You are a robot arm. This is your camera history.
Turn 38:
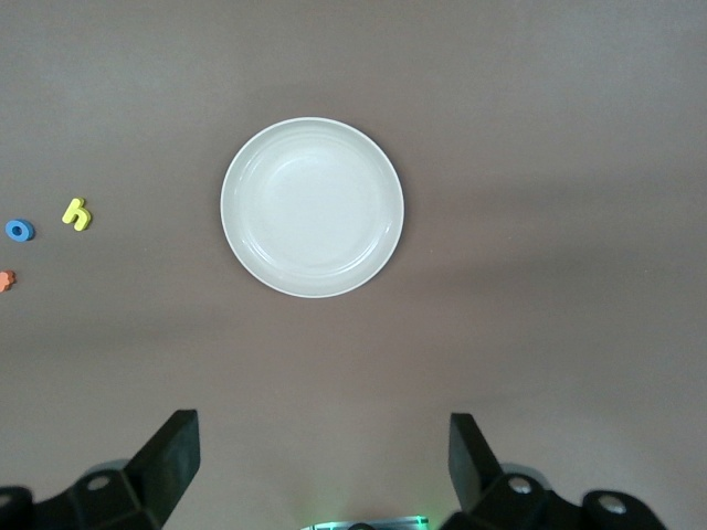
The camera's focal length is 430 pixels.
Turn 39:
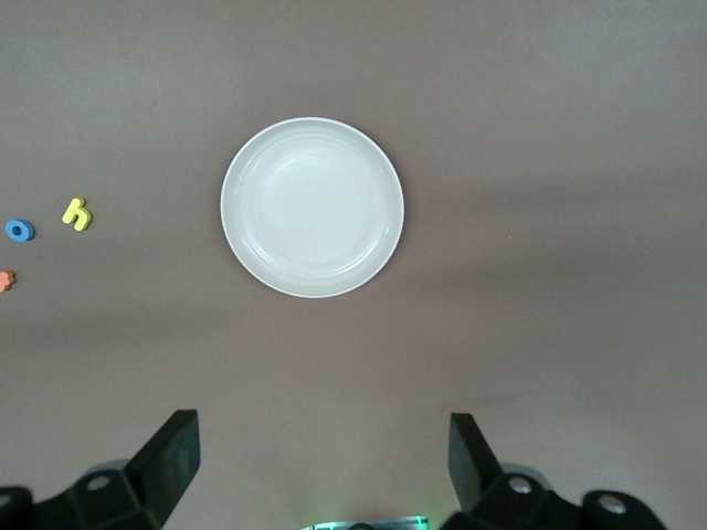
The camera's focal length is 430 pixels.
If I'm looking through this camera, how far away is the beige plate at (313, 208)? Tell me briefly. 48.2 cm from the camera.
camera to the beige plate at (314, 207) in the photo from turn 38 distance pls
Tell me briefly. That's 48.2 cm.
